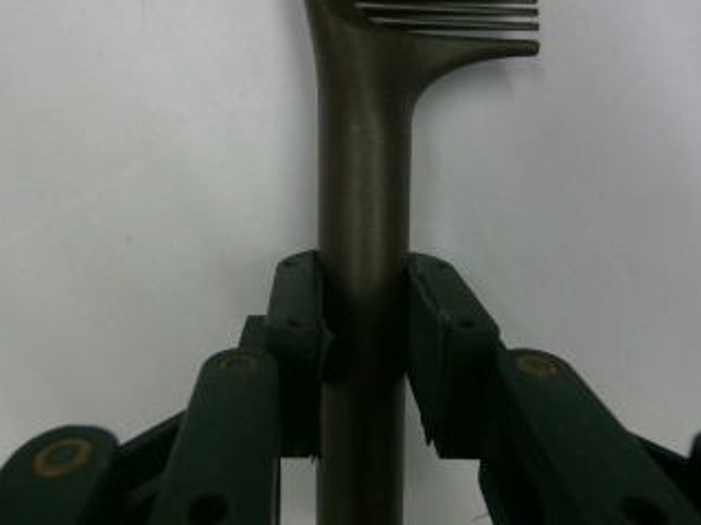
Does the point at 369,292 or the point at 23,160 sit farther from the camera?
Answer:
The point at 23,160
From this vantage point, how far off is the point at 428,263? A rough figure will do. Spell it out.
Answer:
Nine centimetres
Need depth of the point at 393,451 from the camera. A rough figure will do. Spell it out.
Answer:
Nine centimetres
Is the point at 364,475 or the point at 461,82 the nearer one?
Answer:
The point at 364,475
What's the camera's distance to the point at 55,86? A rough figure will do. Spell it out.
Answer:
Ten centimetres
